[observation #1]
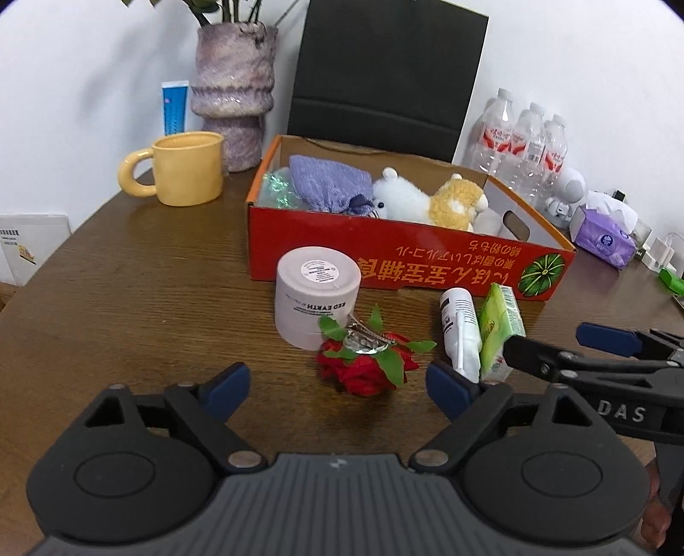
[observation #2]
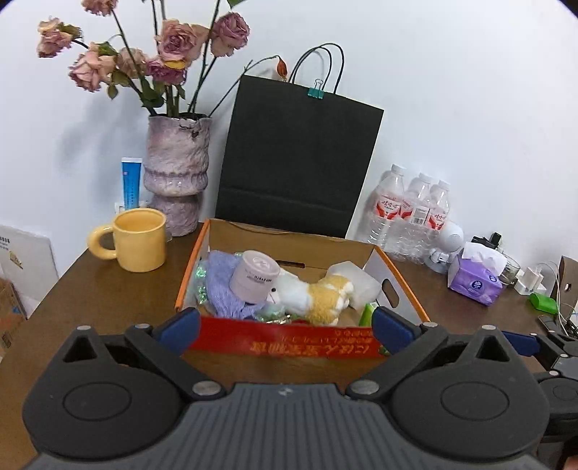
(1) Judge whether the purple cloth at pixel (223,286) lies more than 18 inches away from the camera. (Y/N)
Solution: N.
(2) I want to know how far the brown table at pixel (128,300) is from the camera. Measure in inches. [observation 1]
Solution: 8.8 inches.
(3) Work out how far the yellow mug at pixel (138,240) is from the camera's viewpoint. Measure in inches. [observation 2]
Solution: 14.9 inches.
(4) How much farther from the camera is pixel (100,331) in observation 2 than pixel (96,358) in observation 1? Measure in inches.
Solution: 4.2 inches.
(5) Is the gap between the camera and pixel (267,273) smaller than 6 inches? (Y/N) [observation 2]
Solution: N.
